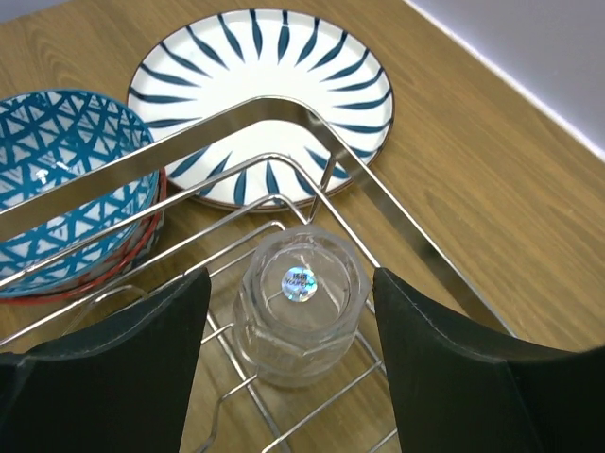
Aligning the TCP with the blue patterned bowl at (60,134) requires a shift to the left.
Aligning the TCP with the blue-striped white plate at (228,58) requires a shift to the left.
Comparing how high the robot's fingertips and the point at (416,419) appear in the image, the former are higher.
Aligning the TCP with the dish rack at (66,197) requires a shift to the left.
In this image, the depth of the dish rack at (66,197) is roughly 13.2 cm.
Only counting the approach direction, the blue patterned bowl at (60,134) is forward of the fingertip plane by 10.6 cm.
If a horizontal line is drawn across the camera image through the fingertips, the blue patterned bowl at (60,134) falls above it.
